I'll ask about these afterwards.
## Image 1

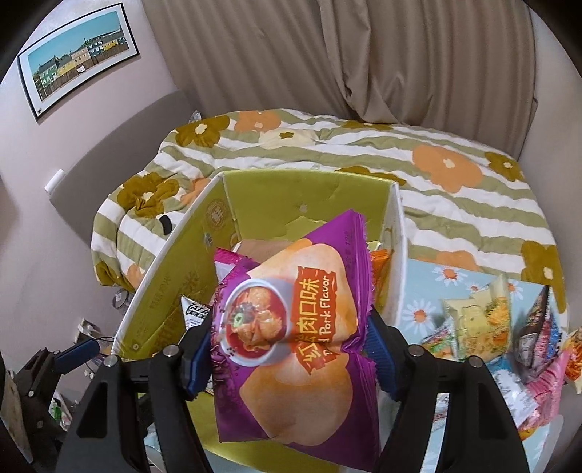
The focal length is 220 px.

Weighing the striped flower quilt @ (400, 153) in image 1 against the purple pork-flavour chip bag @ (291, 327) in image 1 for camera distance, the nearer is the purple pork-flavour chip bag.
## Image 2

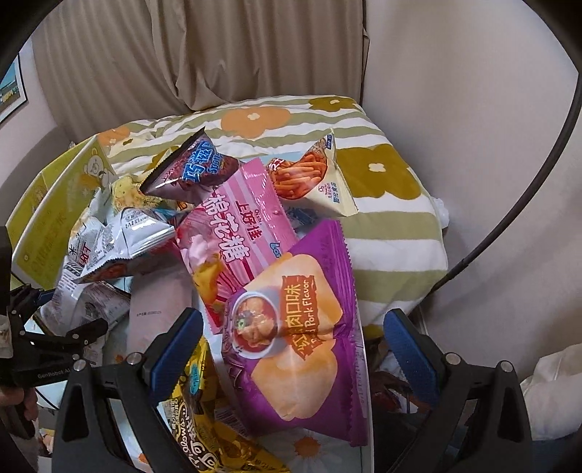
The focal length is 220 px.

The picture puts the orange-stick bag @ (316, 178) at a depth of 17.7 cm.
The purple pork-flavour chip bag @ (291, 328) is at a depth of 10.3 cm.
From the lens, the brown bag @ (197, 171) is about 19.7 cm away.
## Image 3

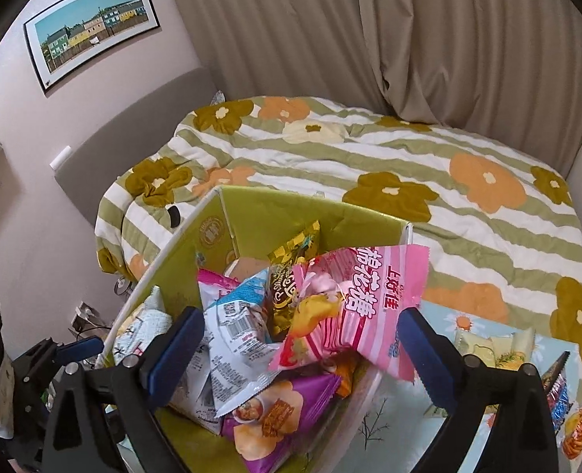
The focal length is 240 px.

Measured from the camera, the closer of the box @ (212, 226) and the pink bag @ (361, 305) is the pink bag.
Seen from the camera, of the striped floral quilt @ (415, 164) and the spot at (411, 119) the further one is the spot at (411, 119).
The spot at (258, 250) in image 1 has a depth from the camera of 35.3 cm.
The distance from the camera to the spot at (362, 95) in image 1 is 81.2 cm.
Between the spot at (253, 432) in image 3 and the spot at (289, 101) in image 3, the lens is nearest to the spot at (253, 432) in image 3.
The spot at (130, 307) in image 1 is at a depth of 19.1 cm.
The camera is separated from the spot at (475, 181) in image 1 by 56.8 cm.
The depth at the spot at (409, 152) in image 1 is 69.9 cm.
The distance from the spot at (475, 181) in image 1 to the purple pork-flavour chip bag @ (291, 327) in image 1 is 85.6 cm.
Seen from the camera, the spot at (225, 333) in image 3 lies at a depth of 18.0 cm.
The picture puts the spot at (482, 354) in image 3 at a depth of 16.0 cm.
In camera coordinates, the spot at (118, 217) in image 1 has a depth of 67.9 cm.
